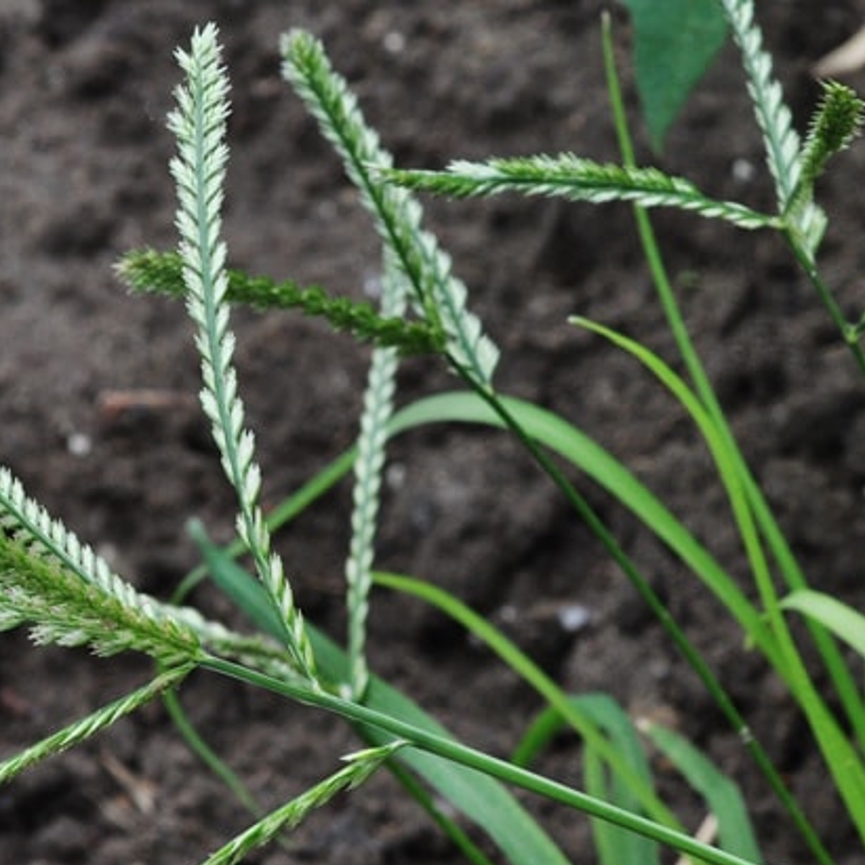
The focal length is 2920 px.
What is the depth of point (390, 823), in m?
0.55
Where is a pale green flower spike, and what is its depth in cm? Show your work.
Pixel: (213, 316)
Opposite edges: (194, 32), (308, 676)
Apparent size = √((308 - 194)² + (676 - 32)²) = 654 px
Actual size ≈ 7.3 cm
Depth = focal length × actual size / apparent size = 2920 × 7.3 / 654 = 32.6 cm
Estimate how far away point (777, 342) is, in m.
0.60
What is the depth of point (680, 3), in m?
0.48
